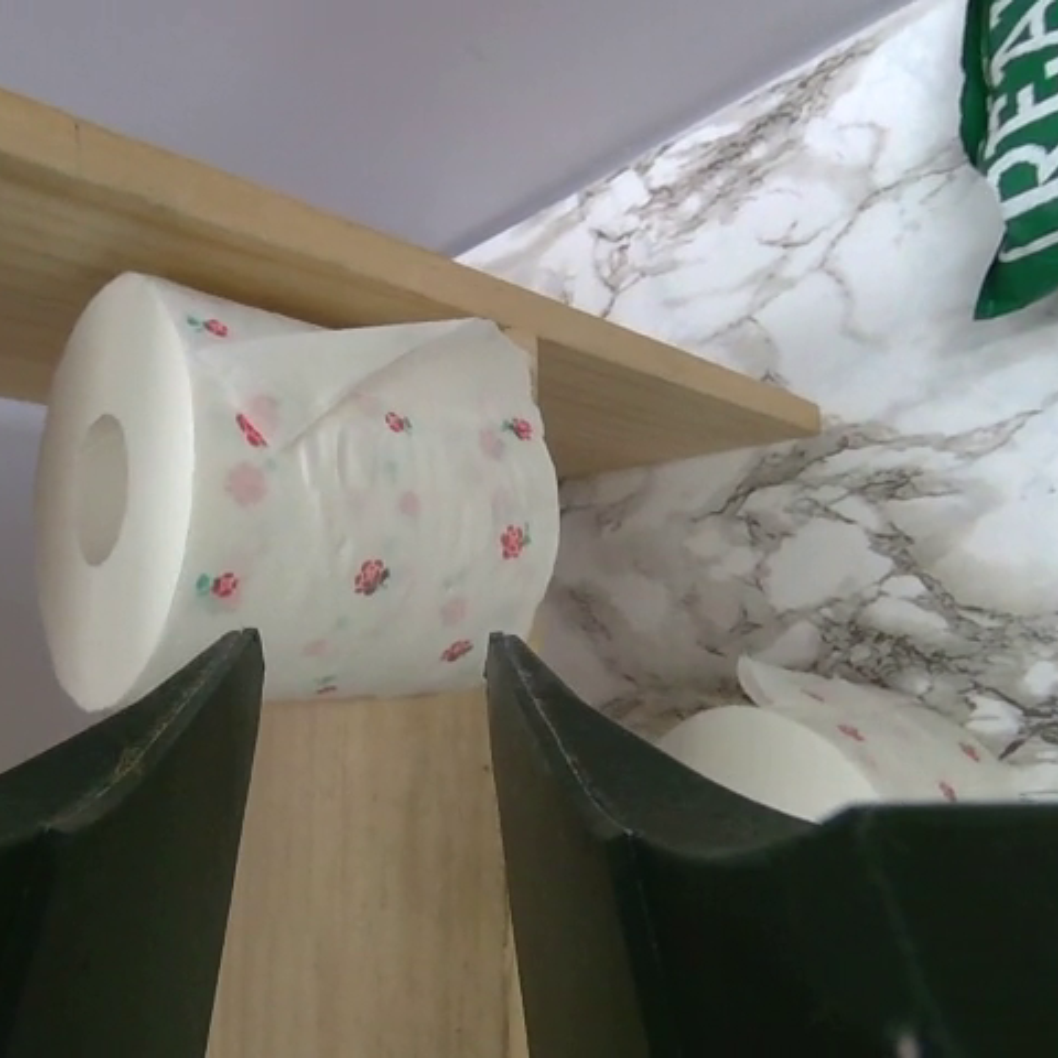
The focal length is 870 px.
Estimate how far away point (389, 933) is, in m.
0.292
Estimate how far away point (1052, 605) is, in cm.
33.3
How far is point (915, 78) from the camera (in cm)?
39.0
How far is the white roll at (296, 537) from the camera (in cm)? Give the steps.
Physical span ~ 9.5 cm
Endpoints: (296, 322), (296, 697)
Span in pixels = 697 - 322 = 375 px
Distance = focal length * physical span / span in pixels = 870 * 9.5 / 375 = 22.0 cm
